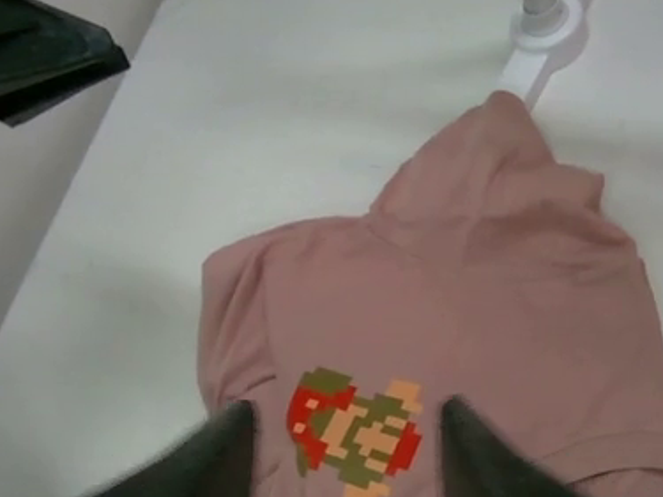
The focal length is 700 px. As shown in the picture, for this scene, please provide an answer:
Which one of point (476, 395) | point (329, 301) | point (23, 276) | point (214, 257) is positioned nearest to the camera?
point (476, 395)

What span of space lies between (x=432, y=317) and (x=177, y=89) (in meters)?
0.444

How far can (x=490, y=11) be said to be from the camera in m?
0.622

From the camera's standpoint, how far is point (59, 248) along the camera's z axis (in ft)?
2.618

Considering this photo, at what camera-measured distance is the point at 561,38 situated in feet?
1.769

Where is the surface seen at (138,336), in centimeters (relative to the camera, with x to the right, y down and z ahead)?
(-18.5, 8.6, 67.8)

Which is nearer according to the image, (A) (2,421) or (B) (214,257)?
(B) (214,257)

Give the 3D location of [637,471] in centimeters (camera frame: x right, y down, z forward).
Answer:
(18.7, 13.5, 40.4)

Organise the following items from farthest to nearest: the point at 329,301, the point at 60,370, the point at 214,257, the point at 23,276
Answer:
1. the point at 23,276
2. the point at 60,370
3. the point at 214,257
4. the point at 329,301

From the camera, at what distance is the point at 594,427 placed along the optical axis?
0.425m

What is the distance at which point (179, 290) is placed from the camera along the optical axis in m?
0.675

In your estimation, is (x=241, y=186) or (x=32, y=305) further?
(x=32, y=305)

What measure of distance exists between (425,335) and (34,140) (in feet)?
1.849

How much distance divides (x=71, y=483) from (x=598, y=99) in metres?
0.567

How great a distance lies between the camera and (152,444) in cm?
61.5

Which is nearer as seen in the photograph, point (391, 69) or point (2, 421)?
point (391, 69)

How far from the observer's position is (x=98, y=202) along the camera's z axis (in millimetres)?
796

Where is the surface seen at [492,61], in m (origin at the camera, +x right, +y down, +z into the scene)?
(0.136, -0.157, 0.598)

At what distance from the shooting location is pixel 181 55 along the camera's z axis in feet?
2.717

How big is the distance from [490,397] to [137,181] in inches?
18.83

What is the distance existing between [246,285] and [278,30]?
0.309 meters

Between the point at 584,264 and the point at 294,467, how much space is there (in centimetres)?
24.7

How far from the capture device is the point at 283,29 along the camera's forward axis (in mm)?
755
